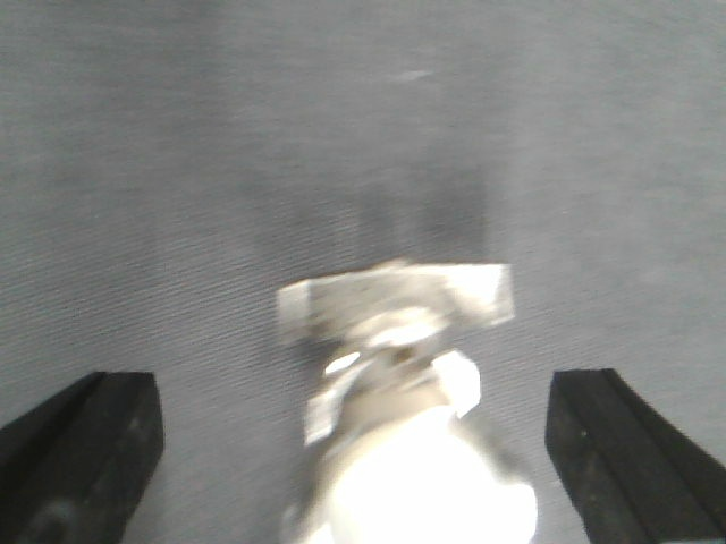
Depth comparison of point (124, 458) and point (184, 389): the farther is point (184, 389).
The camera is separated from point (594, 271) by 16.3 cm.
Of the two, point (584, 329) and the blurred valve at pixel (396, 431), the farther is point (584, 329).
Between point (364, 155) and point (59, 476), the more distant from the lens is point (364, 155).
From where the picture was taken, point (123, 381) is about 10.1 cm away.
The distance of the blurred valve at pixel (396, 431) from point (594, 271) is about 8.8 cm.
